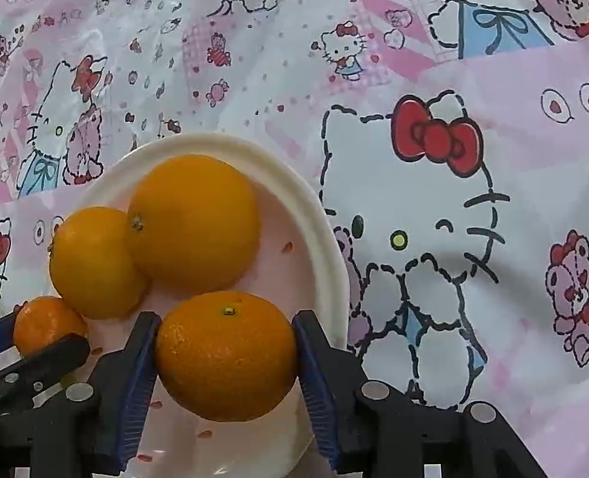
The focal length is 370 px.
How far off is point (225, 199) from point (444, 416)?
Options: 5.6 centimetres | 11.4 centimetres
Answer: 11.4 centimetres
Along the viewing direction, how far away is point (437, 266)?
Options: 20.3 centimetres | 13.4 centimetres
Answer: 13.4 centimetres
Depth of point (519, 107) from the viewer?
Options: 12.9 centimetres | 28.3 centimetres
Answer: 12.9 centimetres
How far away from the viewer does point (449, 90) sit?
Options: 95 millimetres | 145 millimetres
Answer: 145 millimetres
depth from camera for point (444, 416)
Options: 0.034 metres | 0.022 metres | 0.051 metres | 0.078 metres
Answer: 0.078 metres
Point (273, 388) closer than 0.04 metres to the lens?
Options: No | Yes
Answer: No
